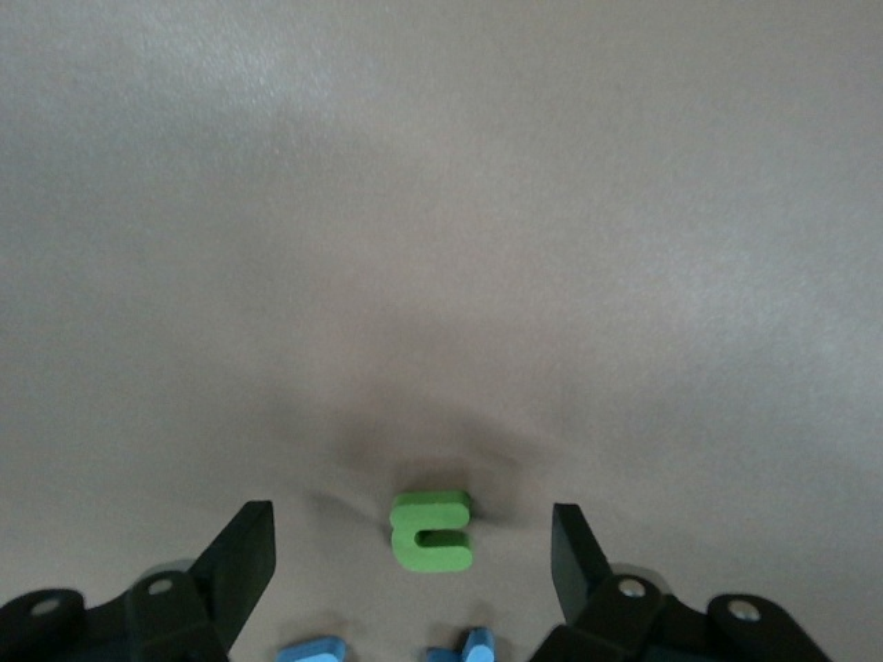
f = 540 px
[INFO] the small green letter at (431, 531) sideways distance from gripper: 0.6 cm right
